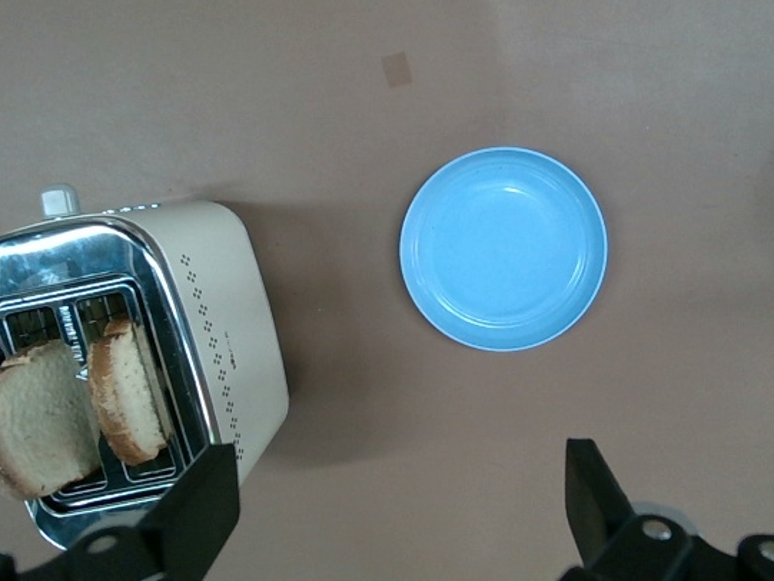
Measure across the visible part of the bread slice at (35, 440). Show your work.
Physical size ≈ 9.8 cm
Endpoints: (10, 358), (52, 492)
Size in pixels = sqrt((52 - 10)^2 + (492 - 358)^2) = 140 px
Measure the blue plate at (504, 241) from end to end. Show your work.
Physical size ≈ 20.1 cm
Endpoints: (399, 249), (607, 249)
Size in pixels = 607 - 399 = 208 px
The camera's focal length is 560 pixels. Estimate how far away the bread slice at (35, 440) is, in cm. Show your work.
Depth = focal length * physical size / size in pixels = 560 * 9.8 / 140 = 39.2 cm
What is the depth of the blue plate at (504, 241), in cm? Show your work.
Depth = focal length * physical size / size in pixels = 560 * 20.1 / 208 = 54.1 cm
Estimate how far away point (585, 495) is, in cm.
12.7
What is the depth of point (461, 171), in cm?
53.2
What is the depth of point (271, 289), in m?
0.566
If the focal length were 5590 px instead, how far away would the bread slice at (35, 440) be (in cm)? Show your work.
Depth = focal length * physical size / size in pixels = 5590 * 9.8 / 140 = 391.3 cm
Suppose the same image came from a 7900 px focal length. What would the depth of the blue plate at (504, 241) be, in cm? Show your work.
Depth = focal length * physical size / size in pixels = 7900 * 20.1 / 208 = 763.4 cm
